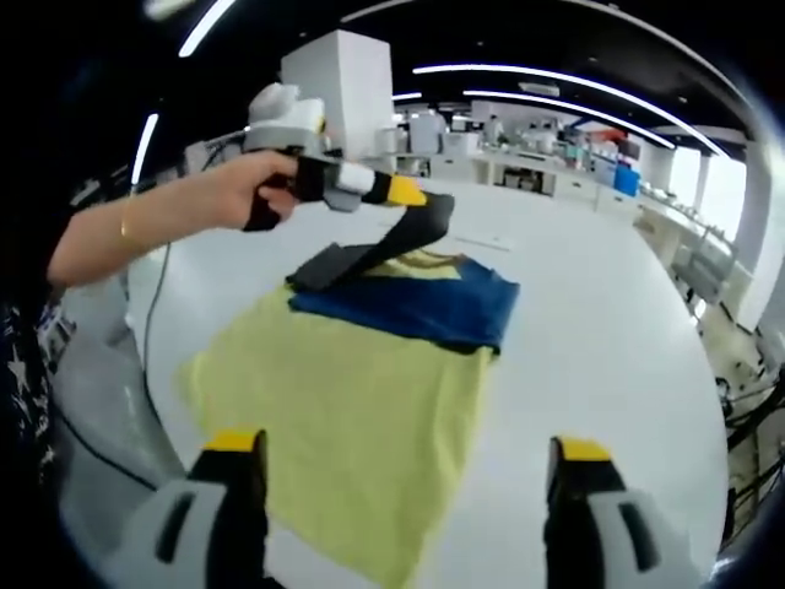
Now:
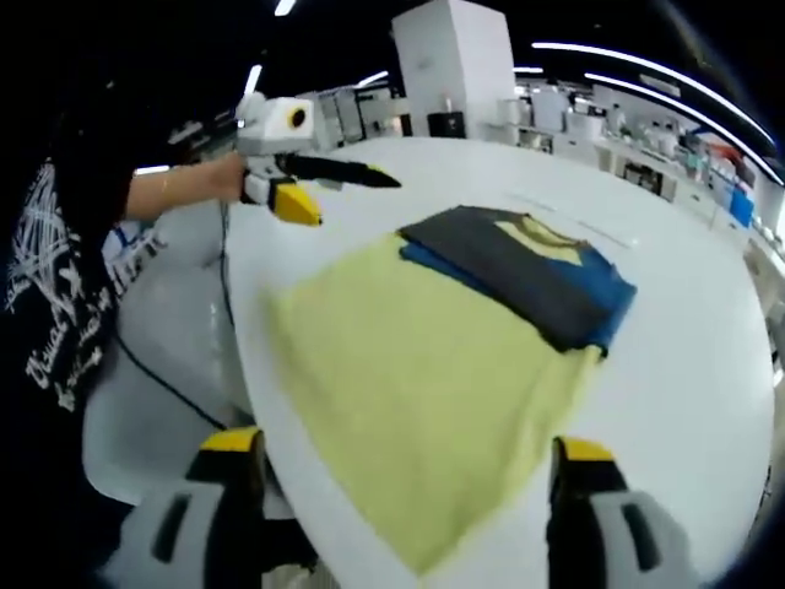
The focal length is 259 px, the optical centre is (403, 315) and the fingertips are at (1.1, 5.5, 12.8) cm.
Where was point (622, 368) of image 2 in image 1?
[520, 359]
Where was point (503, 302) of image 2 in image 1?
[391, 330]
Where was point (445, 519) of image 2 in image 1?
[396, 534]
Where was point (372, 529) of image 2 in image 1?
[334, 561]
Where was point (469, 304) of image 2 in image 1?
[361, 340]
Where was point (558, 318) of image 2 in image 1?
[446, 331]
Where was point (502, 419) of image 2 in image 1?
[413, 433]
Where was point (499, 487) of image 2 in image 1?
[433, 494]
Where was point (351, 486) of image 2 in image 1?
[300, 526]
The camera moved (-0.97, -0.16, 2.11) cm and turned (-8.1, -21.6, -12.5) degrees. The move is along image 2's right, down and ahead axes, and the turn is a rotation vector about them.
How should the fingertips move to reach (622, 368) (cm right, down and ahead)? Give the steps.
Same point in image 1: (520, 359)
Lens distortion: too large to triangulate
Estimated depth ≈ 17.9 cm
Right of the camera ≈ 21.1 cm
Down from the camera ≈ 5.1 cm
From the fingertips = (right, down, depth) - fingertips = (21.1, 5.1, 17.9) - (1.1, 5.5, 12.8) = (20.0, -0.4, 5.1) cm
Is that point where the fingertips would close? no
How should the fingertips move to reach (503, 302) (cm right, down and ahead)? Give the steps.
Same point in image 1: (391, 330)
Lens distortion: too large to triangulate
Estimated depth ≈ 26.6 cm
Right of the camera ≈ 10.9 cm
Down from the camera ≈ -1.5 cm
From the fingertips = (right, down, depth) - fingertips = (10.9, -1.5, 26.6) - (1.1, 5.5, 12.8) = (9.8, -7.0, 13.8) cm
Is that point where the fingertips would close? no
